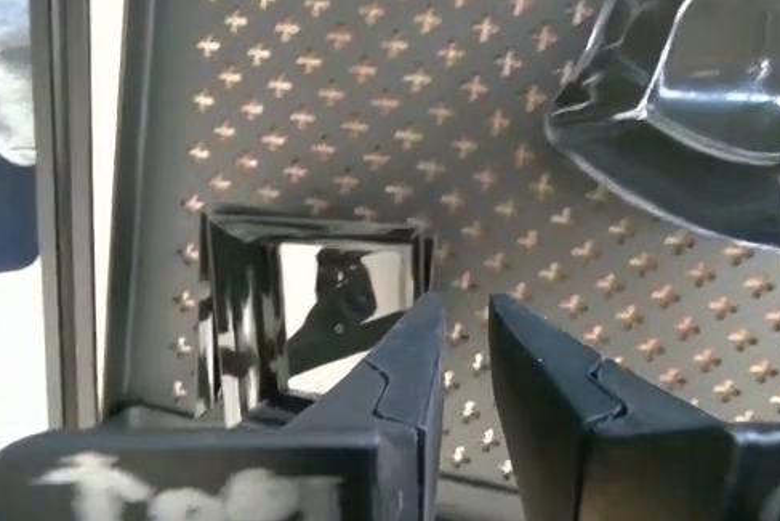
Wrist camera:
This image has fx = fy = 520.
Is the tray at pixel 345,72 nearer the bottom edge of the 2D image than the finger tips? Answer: no
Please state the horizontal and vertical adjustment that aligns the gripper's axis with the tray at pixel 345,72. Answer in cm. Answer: left 3.4 centimeters / up 4.7 centimeters
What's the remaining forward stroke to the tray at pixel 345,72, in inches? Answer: 2.4 inches
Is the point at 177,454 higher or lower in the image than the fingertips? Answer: lower
